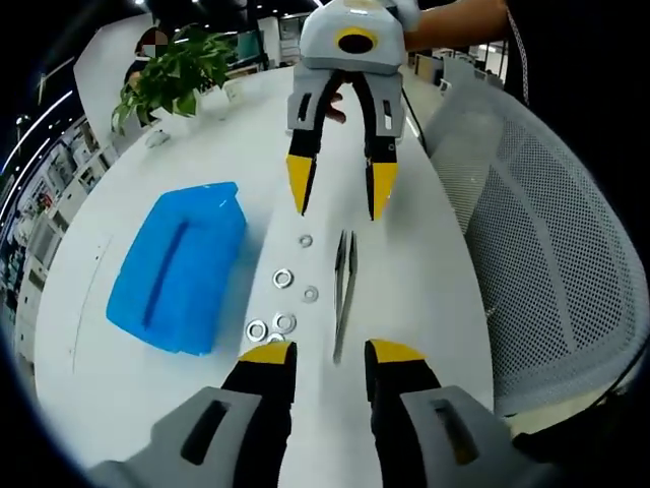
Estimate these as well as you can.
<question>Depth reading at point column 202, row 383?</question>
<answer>About 131 millimetres.</answer>
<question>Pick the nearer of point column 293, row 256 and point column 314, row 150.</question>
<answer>Point column 314, row 150.</answer>
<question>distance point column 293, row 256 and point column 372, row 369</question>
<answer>About 136 millimetres.</answer>
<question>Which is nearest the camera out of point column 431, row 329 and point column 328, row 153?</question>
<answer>Point column 431, row 329.</answer>
